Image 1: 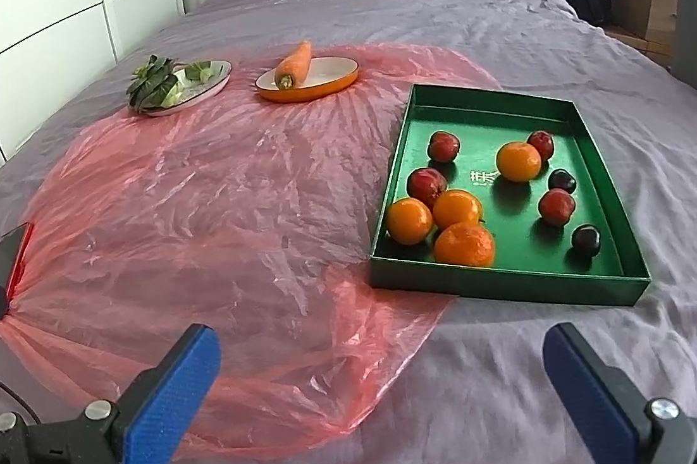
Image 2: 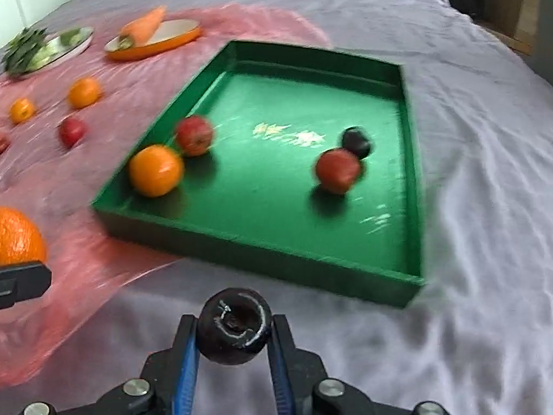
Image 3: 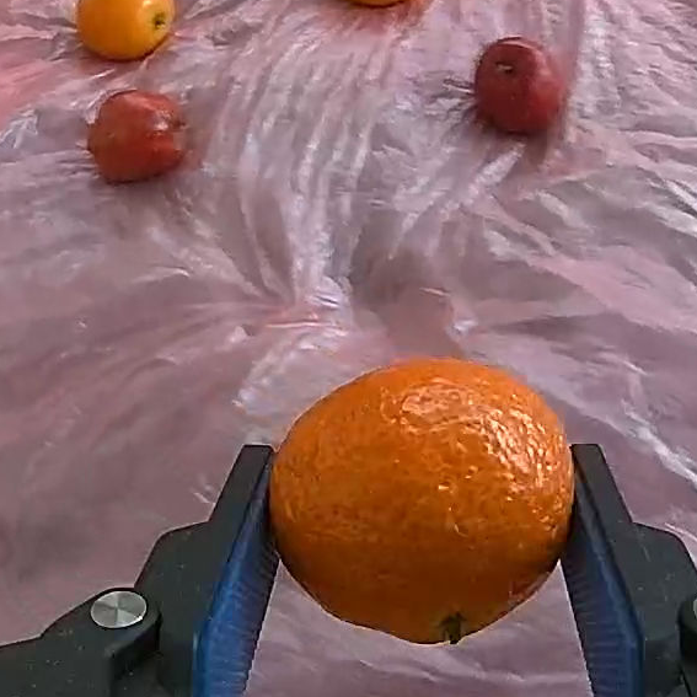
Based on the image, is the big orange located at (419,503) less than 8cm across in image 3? Yes.
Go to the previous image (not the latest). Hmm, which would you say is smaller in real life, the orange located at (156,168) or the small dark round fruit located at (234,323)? small dark round fruit
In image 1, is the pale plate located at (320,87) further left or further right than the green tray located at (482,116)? left
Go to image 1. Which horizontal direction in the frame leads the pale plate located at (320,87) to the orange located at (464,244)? right
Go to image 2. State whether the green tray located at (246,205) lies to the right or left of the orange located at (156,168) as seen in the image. right
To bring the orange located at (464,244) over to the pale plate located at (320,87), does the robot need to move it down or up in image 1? up
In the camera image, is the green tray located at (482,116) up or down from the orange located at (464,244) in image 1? up
